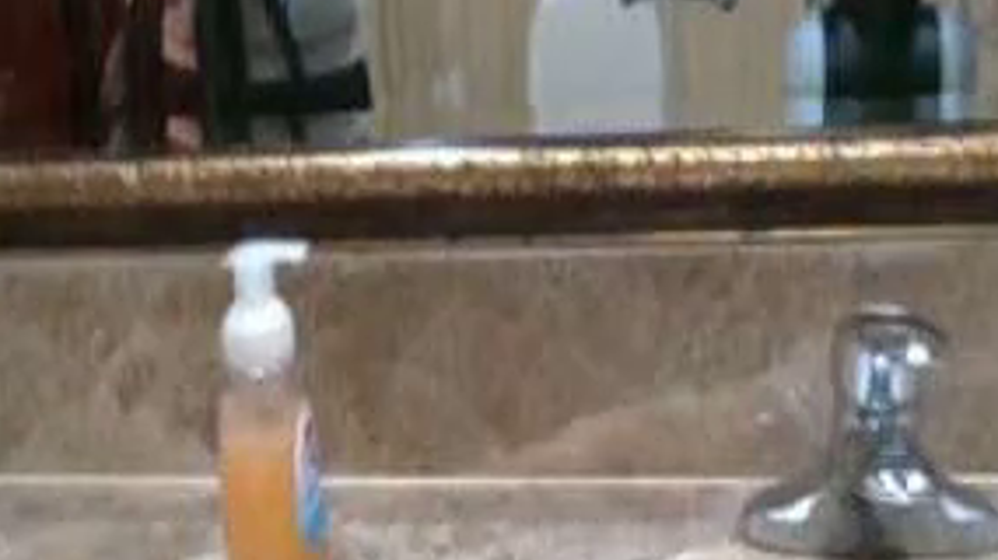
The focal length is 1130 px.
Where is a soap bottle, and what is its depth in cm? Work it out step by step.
Pixel: (267, 439)
Endpoints: (220, 427), (311, 422)
Size in the image = sqrt((311 - 220)^2 + (427 - 422)^2) = 91 px
Physical size ≈ 4.5 cm
Distance from the camera = focal length * physical size / size in the image = 1130 * 4.5 / 91 = 55.9 cm
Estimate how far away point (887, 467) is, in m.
0.533
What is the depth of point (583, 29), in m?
2.301
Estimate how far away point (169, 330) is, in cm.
67.4
